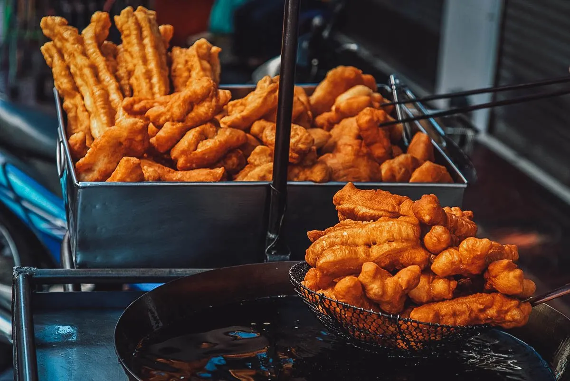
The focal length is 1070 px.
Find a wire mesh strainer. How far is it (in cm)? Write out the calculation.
Position in the image: (378, 323)
Endpoints: (296, 291), (489, 328)
Span in pixels = sqrt((489 - 296)^2 + (328 - 291)^2) = 197 px
Real span ≈ 22.7 cm
Depth = focal length * real span / span in pixels = 1070 * 22.7 / 197 = 123.3 cm
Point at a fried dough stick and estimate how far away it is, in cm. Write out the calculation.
Position in the image: (476, 311)
Endpoints: (410, 315), (530, 310)
Span in pixels = sqrt((530 - 410)^2 + (315 - 310)^2) = 120 px
Real span ≈ 13.9 cm
Depth = focal length * real span / span in pixels = 1070 * 13.9 / 120 = 123.9 cm
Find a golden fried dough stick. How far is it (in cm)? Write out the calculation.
Position in the image: (80, 72)
Endpoints: (53, 16), (108, 126)
Span in pixels = sqrt((108 - 53)^2 + (126 - 16)^2) = 123 px
Real span ≈ 19.9 cm
Depth = focal length * real span / span in pixels = 1070 * 19.9 / 123 = 173.1 cm
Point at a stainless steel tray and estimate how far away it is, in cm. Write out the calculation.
Position in the image: (205, 214)
Endpoints: (68, 225), (464, 188)
Span in pixels = sqrt((464 - 68)^2 + (225 - 188)^2) = 398 px
Real span ≈ 57.1 cm
Depth = focal length * real span / span in pixels = 1070 * 57.1 / 398 = 153.5 cm
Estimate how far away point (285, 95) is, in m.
1.43
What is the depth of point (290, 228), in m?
1.57
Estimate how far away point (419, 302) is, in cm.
125.0
